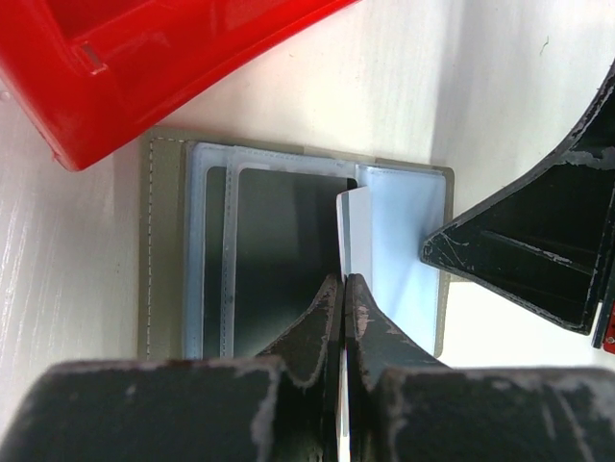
lens-to-spot at pixel x=223, y=64 distance (cm) = 11.0
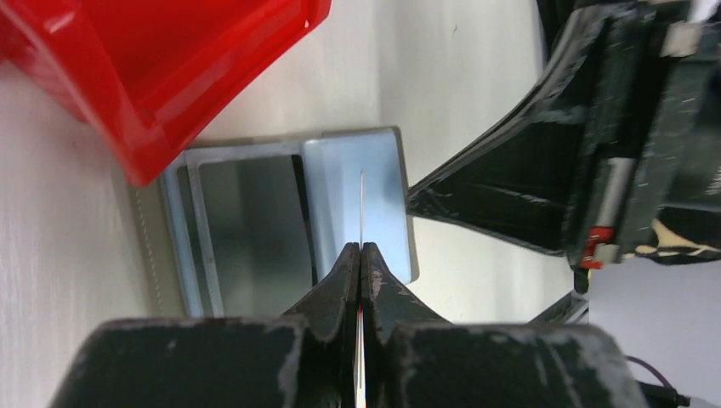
lens-to-spot at pixel x=677, y=292 distance (cm) = 57.7
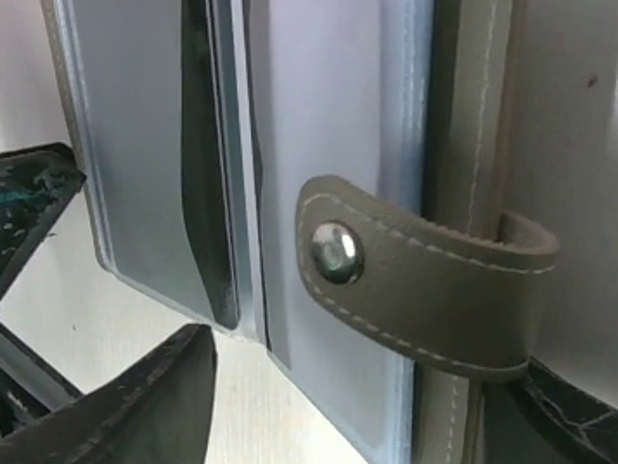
lens-to-spot at pixel x=263, y=412 distance (cm) = 21.4
